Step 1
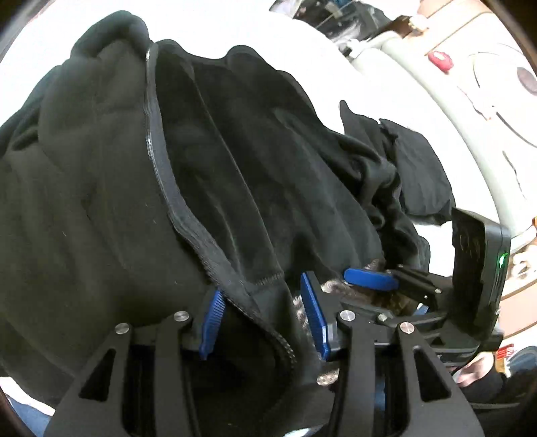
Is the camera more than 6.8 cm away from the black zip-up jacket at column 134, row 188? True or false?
True.
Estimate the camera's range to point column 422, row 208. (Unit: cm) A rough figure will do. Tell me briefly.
33 cm or so.
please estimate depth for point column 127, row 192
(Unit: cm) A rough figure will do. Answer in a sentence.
It's roughly 11 cm from the lens.
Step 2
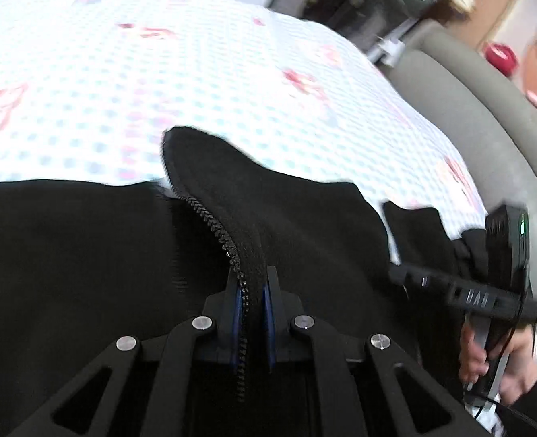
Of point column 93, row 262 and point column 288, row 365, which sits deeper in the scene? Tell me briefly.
Looks like point column 93, row 262.
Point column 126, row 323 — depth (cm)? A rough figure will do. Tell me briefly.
Roughly 9 cm.
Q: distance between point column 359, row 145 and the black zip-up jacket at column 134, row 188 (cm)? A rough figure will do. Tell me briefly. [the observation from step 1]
~26 cm
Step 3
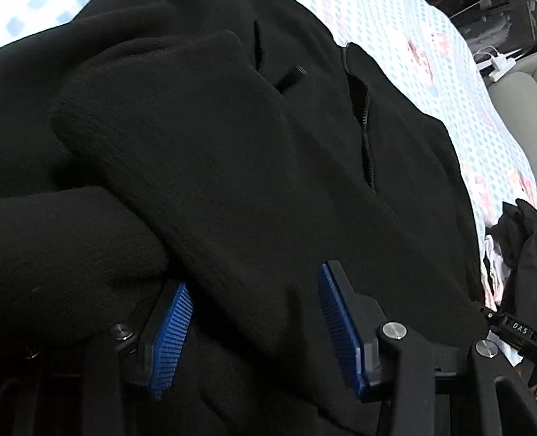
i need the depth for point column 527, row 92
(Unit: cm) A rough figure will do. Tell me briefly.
Depth: 105 cm.
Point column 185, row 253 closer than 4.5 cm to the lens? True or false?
False.
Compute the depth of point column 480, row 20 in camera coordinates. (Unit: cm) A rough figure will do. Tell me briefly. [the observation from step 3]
Roughly 148 cm from the viewpoint.
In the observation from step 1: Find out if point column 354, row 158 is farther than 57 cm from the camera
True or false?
False.
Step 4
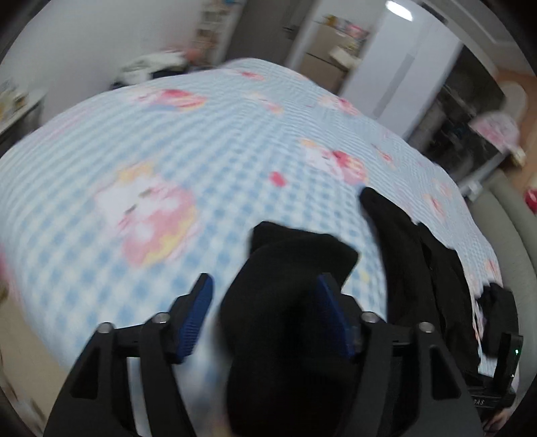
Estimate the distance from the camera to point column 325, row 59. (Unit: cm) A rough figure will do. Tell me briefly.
Approximately 144 cm.
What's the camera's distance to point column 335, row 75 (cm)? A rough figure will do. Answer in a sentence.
Its depth is about 150 cm.
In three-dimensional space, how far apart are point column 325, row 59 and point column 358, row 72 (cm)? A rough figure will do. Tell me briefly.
Straight line: 34 cm.
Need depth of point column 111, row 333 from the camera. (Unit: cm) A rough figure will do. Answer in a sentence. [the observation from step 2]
The depth is 9 cm.
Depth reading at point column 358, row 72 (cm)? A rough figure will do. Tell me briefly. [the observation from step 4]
Roughly 135 cm.
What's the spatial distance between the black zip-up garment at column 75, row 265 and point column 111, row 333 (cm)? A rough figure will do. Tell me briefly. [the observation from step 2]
Roughly 4 cm.
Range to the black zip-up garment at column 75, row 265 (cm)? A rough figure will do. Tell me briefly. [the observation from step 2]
Maybe 10 cm.
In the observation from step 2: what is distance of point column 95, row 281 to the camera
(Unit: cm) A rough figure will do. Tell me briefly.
Somewhere near 10 cm.
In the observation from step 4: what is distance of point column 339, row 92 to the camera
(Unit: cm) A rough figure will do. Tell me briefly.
Estimated at 159 cm.
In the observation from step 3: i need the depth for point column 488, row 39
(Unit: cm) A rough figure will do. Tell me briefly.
Close to 153 cm.
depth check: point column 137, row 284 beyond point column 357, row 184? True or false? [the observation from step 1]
False.
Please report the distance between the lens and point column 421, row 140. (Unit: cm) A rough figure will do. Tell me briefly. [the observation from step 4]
Approximately 150 cm.
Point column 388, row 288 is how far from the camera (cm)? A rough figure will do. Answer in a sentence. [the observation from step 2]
It's about 18 cm away.
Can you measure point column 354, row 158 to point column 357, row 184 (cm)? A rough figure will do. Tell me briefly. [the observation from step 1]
Around 4 cm.
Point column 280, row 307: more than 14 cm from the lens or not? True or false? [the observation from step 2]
False.
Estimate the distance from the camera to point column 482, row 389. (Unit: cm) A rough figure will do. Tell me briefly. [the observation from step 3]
5 cm or so.
